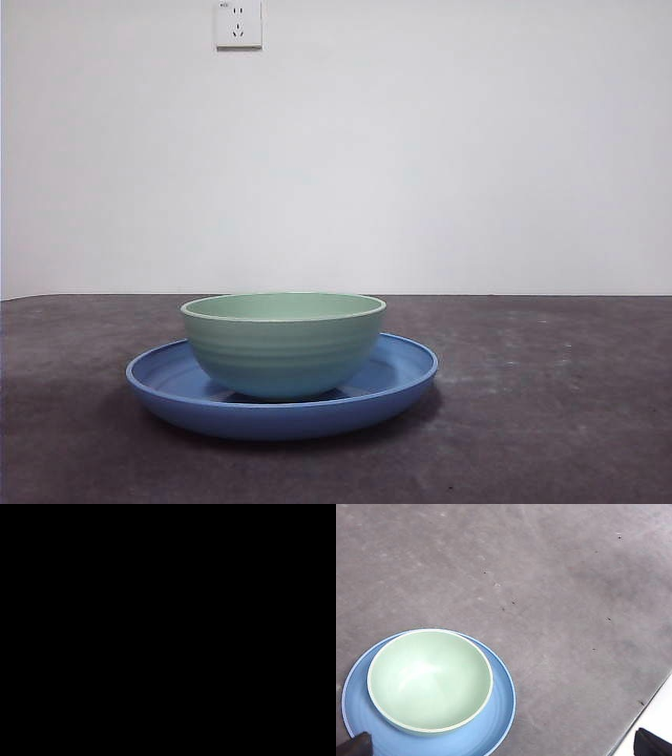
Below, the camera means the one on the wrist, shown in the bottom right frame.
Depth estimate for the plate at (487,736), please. 41.0 cm
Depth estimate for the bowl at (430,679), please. 45.4 cm
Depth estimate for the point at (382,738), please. 38.8 cm
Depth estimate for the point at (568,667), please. 51.6 cm
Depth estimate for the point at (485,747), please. 39.8 cm
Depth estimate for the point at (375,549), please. 60.0 cm
